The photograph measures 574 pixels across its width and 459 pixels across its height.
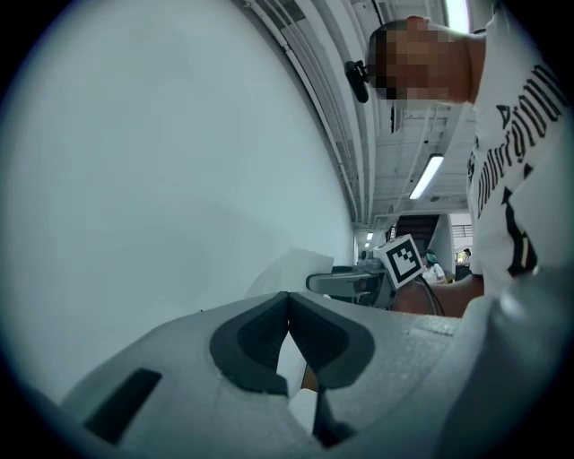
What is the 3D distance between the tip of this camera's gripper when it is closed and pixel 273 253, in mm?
437

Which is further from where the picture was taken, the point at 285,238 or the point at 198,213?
the point at 285,238

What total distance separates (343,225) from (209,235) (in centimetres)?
224.1

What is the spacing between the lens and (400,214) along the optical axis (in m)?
2.90

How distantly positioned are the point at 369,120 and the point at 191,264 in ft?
5.25

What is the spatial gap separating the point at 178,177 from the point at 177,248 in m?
0.15

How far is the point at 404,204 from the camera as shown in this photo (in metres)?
2.70

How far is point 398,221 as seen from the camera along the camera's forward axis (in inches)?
131.23

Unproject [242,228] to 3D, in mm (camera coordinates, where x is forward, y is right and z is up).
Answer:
(399, -138, 0)

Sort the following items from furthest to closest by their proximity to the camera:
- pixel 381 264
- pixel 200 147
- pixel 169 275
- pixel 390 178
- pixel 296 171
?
pixel 390 178 → pixel 296 171 → pixel 200 147 → pixel 169 275 → pixel 381 264

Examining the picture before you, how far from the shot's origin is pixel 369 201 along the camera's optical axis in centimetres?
241.1

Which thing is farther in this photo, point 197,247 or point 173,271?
point 197,247

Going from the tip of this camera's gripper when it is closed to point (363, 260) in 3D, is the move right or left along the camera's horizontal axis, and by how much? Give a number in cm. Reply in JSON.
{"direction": "right", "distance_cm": 14.0}

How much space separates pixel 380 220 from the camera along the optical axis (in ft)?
11.88

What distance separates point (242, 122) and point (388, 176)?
269.7 cm

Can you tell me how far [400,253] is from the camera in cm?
17.9

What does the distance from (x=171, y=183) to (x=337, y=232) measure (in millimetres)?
1762

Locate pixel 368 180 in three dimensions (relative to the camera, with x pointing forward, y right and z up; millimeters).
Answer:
(1977, 1321, 783)

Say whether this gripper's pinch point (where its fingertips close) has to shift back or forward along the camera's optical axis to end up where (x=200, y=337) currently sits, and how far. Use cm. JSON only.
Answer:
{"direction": "back", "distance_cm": 6.0}

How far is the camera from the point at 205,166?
0.29m

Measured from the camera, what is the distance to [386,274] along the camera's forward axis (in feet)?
0.58

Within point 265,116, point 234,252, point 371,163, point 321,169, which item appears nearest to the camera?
point 234,252

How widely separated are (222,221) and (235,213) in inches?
1.90

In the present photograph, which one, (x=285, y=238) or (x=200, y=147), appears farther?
(x=285, y=238)

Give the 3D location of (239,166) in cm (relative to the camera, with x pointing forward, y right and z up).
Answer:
(38.5, -14.9, 19.2)

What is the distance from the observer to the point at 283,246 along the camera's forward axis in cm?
60.2

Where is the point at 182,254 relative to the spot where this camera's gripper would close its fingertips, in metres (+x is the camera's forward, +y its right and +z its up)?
(0.137, -0.236, -0.003)
